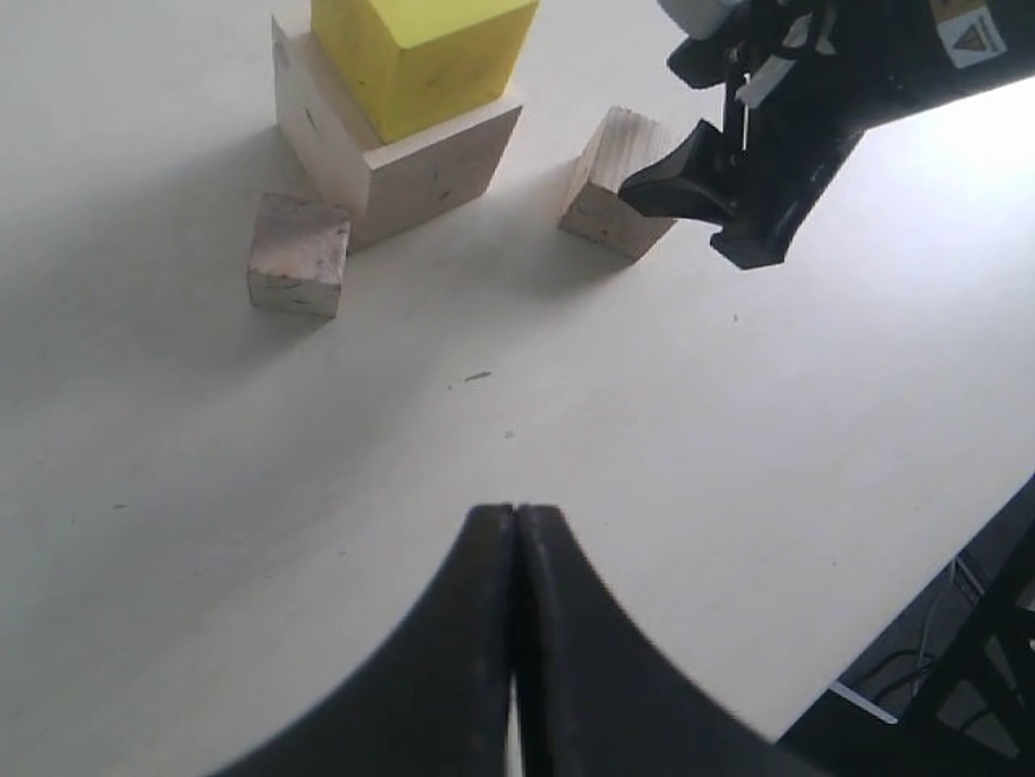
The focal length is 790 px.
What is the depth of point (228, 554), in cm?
33.6
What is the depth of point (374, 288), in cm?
39.0
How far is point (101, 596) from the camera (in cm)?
32.0
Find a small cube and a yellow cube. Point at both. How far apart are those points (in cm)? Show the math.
Small cube: pixel (296, 266), depth ≈ 34.1 cm
Yellow cube: pixel (418, 60), depth ≈ 28.4 cm
Gap across the image ≈ 8.9 cm
Depth gap = 34.1 - 28.4 = 5.7 cm
Straight-line distance = sqrt(gap across the image^2 + depth gap^2) = sqrt(8.9^2 + 5.7^2) = 10.6 cm
